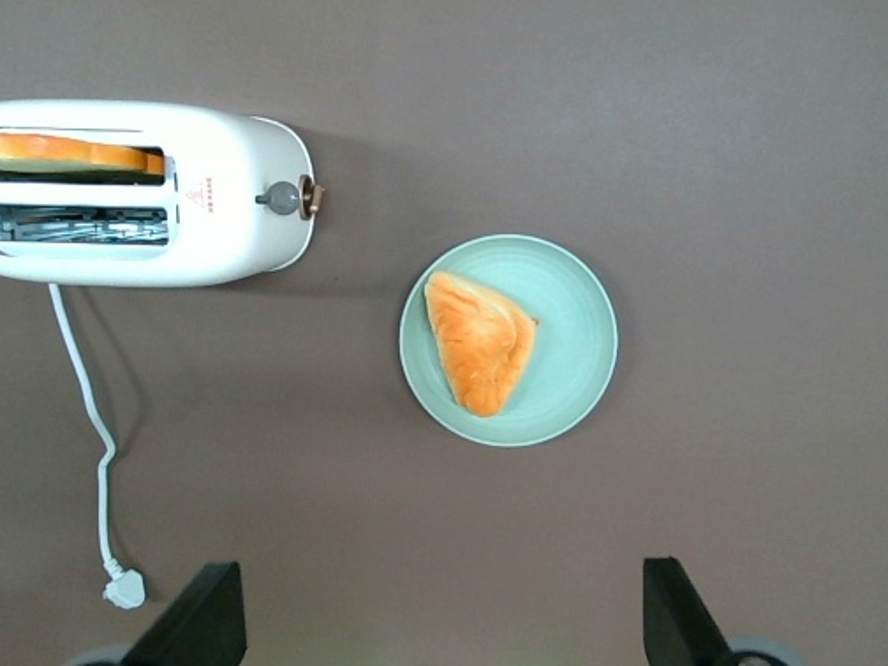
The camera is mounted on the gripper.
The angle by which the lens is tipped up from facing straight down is 13 deg.
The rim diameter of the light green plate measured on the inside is 18.1 centimeters.
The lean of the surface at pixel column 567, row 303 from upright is 86 deg.
